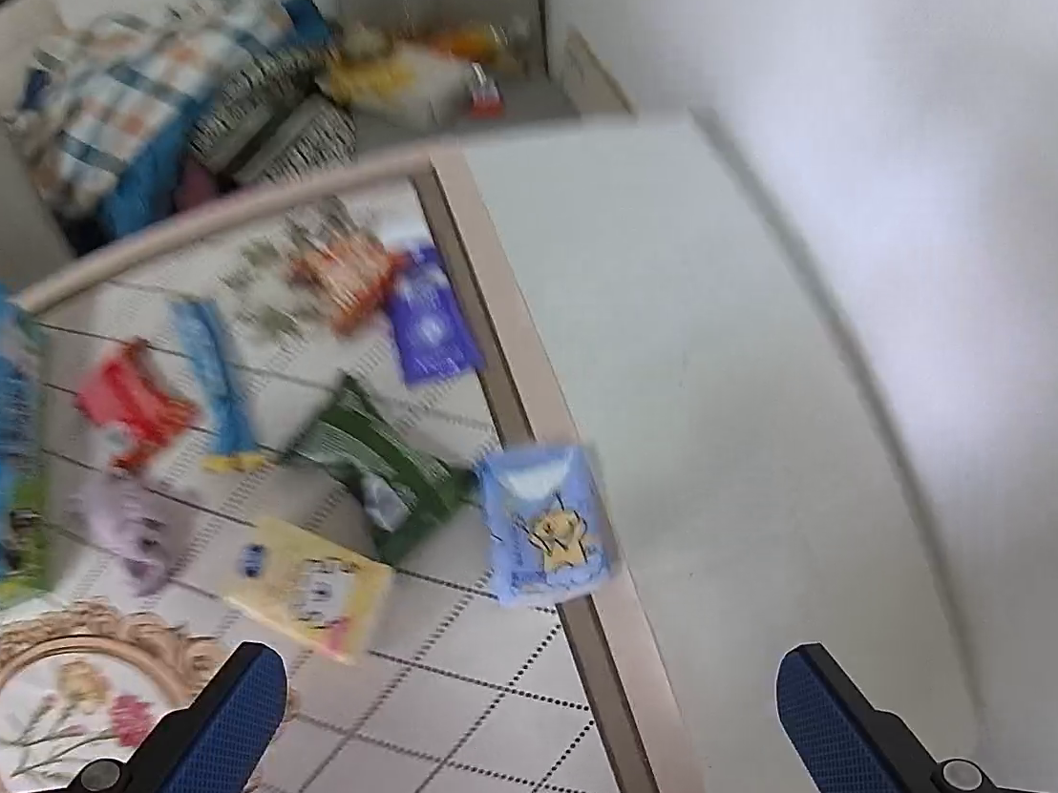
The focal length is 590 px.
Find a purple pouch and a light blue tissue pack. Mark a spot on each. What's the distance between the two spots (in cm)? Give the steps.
Purple pouch: at (432, 328), depth ≈ 44.3 cm
Light blue tissue pack: at (548, 524), depth ≈ 39.1 cm
Gap in the image plane ≈ 17.1 cm
Depth gap = 44.3 − 39.1 = 5.2 cm
Distance = √(gap in the image plane² + depth gap²) = √(17.1² + 5.2²) = 17.9 cm
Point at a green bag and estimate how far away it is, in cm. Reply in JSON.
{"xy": [384, 457], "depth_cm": 37.3}
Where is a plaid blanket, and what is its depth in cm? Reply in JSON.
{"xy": [145, 90], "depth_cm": 67.5}
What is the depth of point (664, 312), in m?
0.482
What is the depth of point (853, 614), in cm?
41.7
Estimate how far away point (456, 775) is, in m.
0.358
